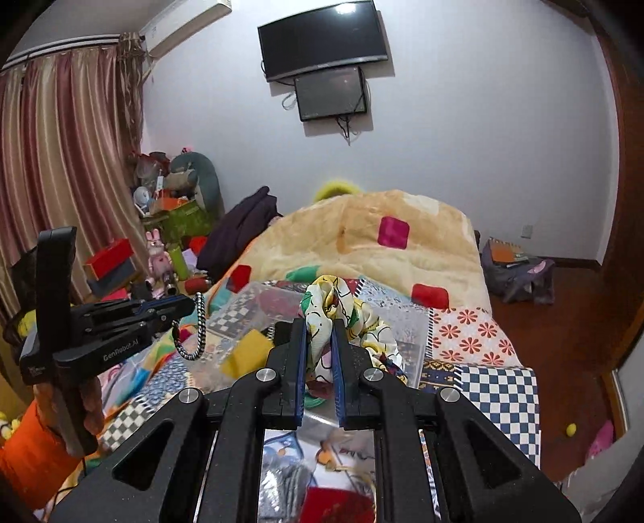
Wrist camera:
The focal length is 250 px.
Of the spot at x=218, y=144 and the floral scarf at x=346, y=317, the camera is farther from the spot at x=218, y=144.
As the crow flies, the floral scarf at x=346, y=317 to the spot at x=411, y=108 is one hundred forty-three centimetres.
From the viewpoint of this photo, the spot at x=281, y=188 is one hundred sixty-three centimetres away.
Seen from the camera, the spot at x=425, y=92 lies at a depth of one hundred two centimetres.
